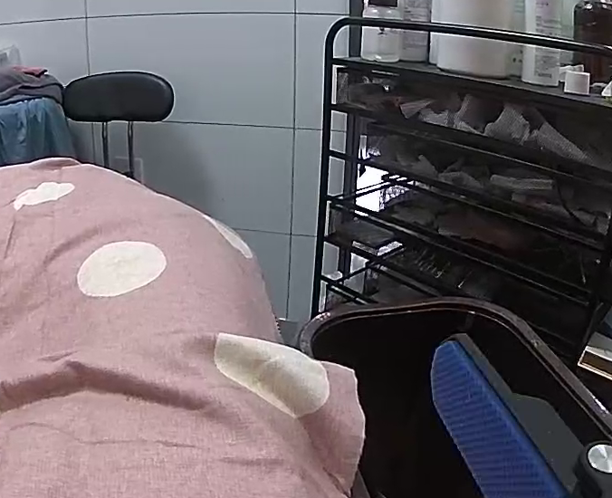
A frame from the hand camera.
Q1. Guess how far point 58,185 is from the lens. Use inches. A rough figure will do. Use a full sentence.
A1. From the viewpoint of this photo, point 58,185 is 21 in away.

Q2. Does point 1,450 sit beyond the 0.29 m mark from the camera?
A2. No

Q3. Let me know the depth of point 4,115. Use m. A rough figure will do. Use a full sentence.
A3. The camera is separated from point 4,115 by 1.08 m.

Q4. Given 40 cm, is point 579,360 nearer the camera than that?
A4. No

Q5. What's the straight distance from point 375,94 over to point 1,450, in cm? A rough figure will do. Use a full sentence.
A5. Going straight from point 375,94 to point 1,450 covers 71 cm.

